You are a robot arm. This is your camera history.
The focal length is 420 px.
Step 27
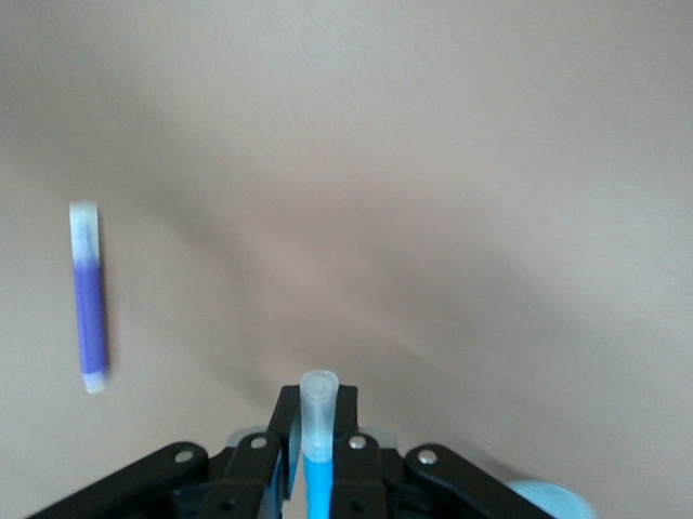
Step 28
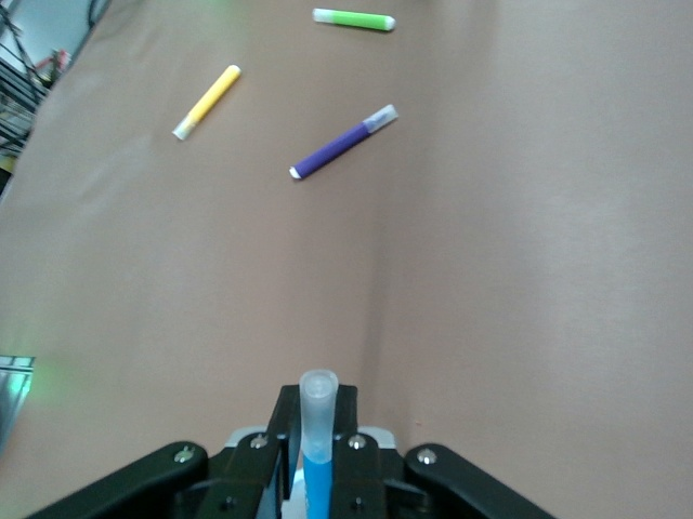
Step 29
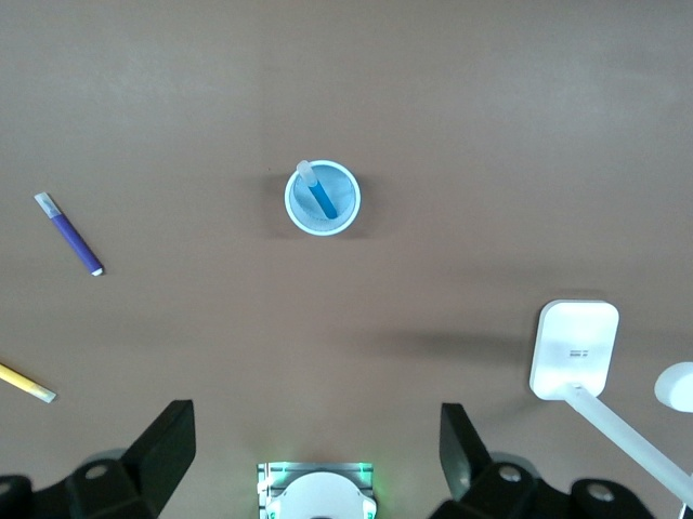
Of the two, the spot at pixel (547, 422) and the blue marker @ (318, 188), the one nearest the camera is the blue marker @ (318, 188).
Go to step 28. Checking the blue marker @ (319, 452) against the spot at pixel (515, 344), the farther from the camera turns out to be the spot at pixel (515, 344).
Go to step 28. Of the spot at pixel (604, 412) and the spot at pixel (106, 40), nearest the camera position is the spot at pixel (604, 412).
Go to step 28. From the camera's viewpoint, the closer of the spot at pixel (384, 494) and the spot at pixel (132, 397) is the spot at pixel (384, 494).
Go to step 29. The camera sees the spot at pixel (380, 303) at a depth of 64.1 cm.
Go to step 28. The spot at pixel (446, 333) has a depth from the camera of 34.2 cm.
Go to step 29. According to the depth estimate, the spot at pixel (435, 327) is 65.5 cm from the camera.
